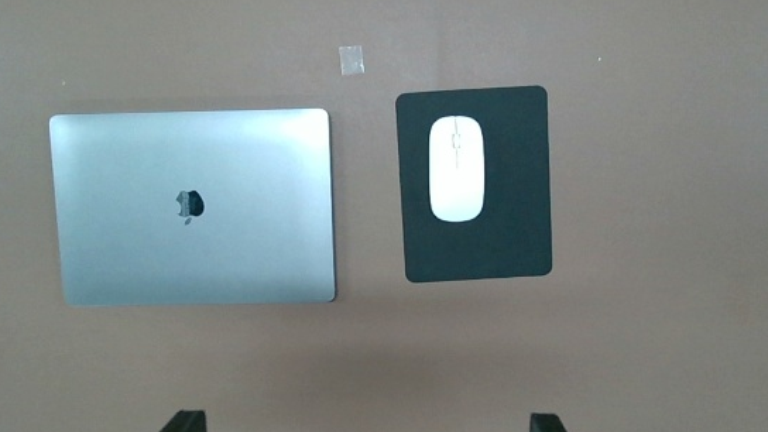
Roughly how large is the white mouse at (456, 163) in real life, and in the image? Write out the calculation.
True span ≈ 11.3 cm
Endpoints: (456, 116), (456, 220)
Span in pixels = 220 − 116 = 104 px
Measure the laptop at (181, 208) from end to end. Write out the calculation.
True span ≈ 30.1 cm
Endpoints: (57, 211), (331, 205)
Span in pixels = √((331 − 57)² + (211 − 205)²) = 274 px
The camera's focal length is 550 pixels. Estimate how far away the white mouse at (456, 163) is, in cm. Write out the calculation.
Depth = focal length × true span ÷ span in pixels = 550 × 11.3 ÷ 104 = 59.8 cm
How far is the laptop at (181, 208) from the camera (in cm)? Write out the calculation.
Depth = focal length × true span ÷ span in pixels = 550 × 30.1 ÷ 274 = 60.4 cm
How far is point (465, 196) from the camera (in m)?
0.599
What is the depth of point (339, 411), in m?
0.625
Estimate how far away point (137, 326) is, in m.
0.616
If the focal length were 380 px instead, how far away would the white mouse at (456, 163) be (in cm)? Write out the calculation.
Depth = focal length × true span ÷ span in pixels = 380 × 11.3 ÷ 104 = 41.3 cm
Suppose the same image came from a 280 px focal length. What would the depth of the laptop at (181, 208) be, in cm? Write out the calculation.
Depth = focal length × true span ÷ span in pixels = 280 × 30.1 ÷ 274 = 30.8 cm
